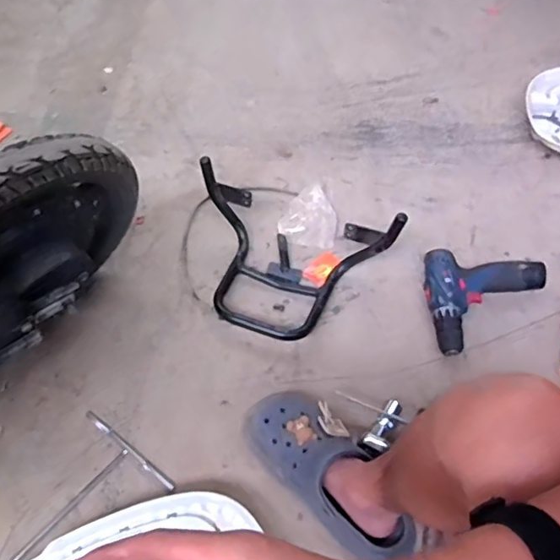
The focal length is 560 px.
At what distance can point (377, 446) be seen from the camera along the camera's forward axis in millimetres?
761

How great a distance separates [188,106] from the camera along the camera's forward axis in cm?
123.7

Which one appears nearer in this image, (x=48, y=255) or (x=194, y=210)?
(x=48, y=255)

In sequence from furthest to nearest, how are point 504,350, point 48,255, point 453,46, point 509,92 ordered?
point 453,46, point 509,92, point 504,350, point 48,255

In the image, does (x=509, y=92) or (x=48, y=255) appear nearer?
(x=48, y=255)

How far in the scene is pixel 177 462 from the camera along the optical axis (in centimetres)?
77.7

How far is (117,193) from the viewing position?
79.0 cm

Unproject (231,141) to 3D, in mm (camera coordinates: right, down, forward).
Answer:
(-103, -285, 1172)

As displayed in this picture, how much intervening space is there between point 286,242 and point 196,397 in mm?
321

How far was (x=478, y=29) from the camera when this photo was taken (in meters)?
1.43

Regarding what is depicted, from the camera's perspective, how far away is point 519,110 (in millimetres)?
1211

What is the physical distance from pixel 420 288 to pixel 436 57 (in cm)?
69.1

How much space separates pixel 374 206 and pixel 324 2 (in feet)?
2.35

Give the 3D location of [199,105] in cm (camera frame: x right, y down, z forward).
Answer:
(-17.7, -38.0, 123.9)

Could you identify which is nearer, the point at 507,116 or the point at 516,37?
the point at 507,116

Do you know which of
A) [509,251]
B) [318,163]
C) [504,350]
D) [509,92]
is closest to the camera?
[504,350]

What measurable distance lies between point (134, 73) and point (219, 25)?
0.913 ft

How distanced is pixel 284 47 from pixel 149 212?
58.8cm

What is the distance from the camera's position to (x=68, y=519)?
2.386 ft

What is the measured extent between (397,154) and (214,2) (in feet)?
2.36

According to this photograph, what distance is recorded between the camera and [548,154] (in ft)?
3.72

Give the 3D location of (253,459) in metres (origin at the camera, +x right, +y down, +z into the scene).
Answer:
(-0.037, 0.255, 0.780)

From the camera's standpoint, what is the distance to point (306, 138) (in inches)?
46.54
